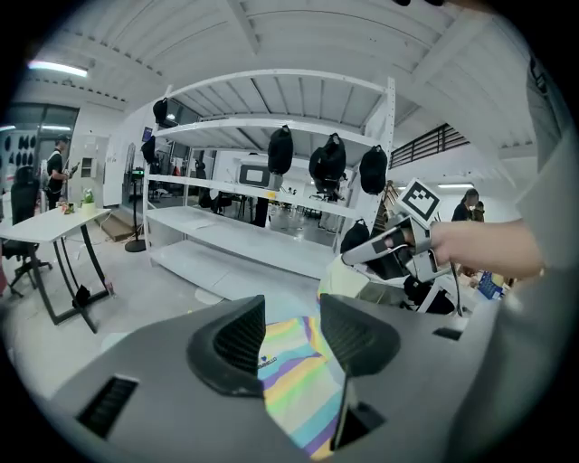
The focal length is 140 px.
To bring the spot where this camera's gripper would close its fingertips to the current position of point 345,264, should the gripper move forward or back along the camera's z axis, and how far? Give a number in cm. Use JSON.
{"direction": "forward", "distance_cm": 10.7}

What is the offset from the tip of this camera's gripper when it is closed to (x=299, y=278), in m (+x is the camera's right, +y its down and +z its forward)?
(0.104, 0.490, 1.369)

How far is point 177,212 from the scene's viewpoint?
1.200 m

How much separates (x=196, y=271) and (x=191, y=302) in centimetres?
29.7

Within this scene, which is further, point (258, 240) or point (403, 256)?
point (258, 240)

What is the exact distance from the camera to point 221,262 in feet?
4.589

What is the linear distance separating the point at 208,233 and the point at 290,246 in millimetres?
664

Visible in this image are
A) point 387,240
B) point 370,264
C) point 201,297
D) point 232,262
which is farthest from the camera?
point 232,262

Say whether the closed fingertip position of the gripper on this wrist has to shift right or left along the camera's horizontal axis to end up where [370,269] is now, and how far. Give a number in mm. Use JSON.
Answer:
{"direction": "right", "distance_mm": 148}

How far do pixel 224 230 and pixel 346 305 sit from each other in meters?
1.191

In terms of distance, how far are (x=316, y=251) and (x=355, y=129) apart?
1241 mm

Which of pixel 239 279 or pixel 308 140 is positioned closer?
pixel 308 140

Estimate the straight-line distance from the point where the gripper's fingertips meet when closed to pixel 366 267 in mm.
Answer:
187

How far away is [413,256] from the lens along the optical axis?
0.549ft

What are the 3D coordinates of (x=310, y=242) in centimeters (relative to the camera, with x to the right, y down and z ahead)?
(21.1, 13.1, 136.1)

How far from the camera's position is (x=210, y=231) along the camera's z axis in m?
0.990

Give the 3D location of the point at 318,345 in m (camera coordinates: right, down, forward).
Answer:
(0.081, 0.325, 0.308)

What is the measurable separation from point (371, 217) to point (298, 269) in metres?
0.541

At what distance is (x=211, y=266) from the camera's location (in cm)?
129.1

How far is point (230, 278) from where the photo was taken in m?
1.201

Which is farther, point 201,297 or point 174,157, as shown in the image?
point 174,157

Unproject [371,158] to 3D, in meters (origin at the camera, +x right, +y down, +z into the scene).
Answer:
(0.408, -0.358, 0.578)

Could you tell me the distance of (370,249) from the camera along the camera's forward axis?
194 millimetres

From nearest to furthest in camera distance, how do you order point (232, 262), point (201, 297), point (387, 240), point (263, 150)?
point (387, 240) < point (201, 297) < point (263, 150) < point (232, 262)

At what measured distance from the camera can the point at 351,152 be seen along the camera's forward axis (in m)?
0.807

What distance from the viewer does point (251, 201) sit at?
2266 millimetres

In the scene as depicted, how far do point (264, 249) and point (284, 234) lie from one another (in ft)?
1.527
